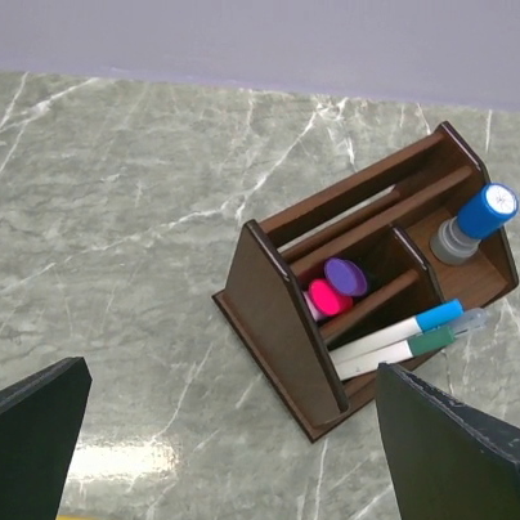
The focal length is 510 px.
- Looking at this frame, how far are the fingertips from the purple marker at (343, 273)? [cm] Return JSON.
- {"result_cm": 17.7}
- Which way is the dark brown organiser at (388, 219) from the fingertips, left or right, and how far? [cm] Return JSON. Count left as positive.
- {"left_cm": -9.7}
- How far forward, along the gripper's axis, is the dark brown organiser at (388, 219) from the tips of the jaws? [cm] Return JSON.
- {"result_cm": 18.6}
- distance gripper fingertips→the small blue-capped cylinder at (493, 205)? [cm] Return JSON.
- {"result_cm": 26.1}
